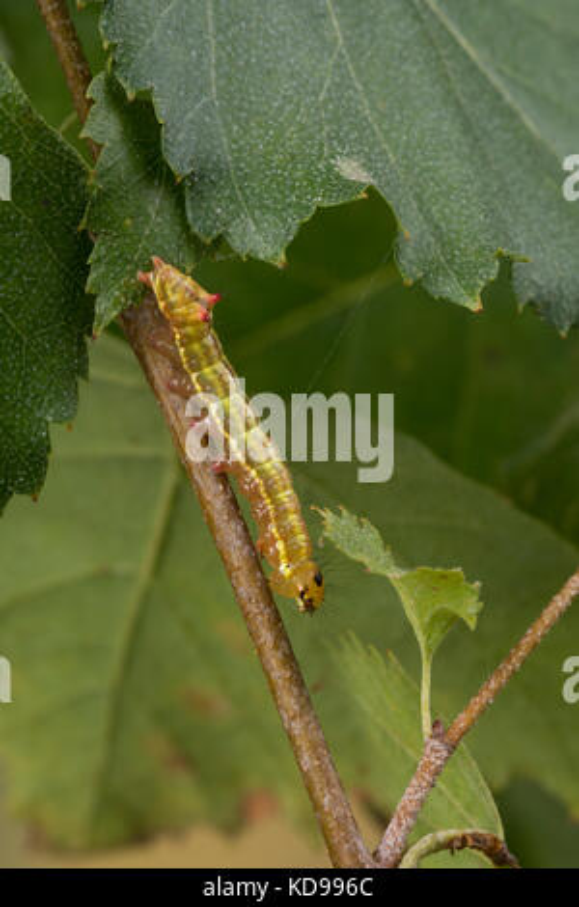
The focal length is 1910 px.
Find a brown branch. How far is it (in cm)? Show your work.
Pixel: (253, 603)
Opposite edges: (137, 309), (358, 865)
Apparent size = √((358 − 137)² + (865 − 309)²) = 598 px
Actual size ≈ 3.7 cm
Distance = focal length × actual size / apparent size = 1910 × 3.7 / 598 = 11.8 cm
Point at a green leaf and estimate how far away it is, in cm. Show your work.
Pixel: (130, 201)
Opposite edges: (110, 78), (136, 300)
Apparent size = √((136 − 110)² + (300 − 78)²) = 224 px
Actual size ≈ 1.4 cm
Distance = focal length × actual size / apparent size = 1910 × 1.4 / 224 = 11.9 cm
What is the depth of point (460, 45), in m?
0.14
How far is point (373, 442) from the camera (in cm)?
15.3
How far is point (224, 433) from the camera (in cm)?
12.6
